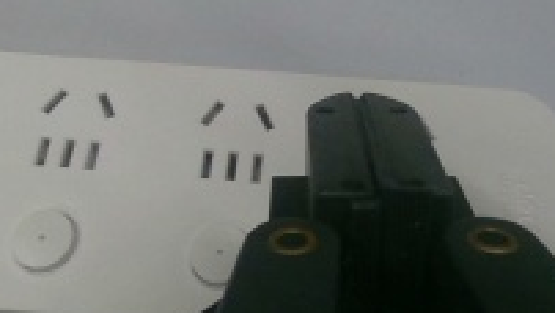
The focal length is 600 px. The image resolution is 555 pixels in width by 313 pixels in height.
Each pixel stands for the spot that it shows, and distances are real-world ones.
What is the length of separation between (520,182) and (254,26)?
10.1 centimetres

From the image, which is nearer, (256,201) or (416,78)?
(256,201)

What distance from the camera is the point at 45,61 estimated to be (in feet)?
0.528

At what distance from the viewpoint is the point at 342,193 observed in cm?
7.6

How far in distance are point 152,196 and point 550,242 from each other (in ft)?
0.321

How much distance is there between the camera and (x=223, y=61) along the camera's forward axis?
198mm

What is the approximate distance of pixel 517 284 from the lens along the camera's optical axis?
6.4 cm

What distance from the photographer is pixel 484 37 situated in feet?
0.668

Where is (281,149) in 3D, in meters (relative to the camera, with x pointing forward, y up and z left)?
(0.153, 0.002, -0.001)

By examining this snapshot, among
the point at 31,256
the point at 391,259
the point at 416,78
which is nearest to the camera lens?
the point at 391,259

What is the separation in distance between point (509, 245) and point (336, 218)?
0.021 m

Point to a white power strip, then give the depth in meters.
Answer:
(53,177), 0.150 meters

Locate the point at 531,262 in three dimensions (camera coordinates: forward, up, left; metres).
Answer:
(0.067, -0.012, -0.029)

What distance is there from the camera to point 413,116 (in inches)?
3.86

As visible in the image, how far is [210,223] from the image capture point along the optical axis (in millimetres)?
145

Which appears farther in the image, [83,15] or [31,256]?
[83,15]

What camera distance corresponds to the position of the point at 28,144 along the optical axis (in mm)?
153
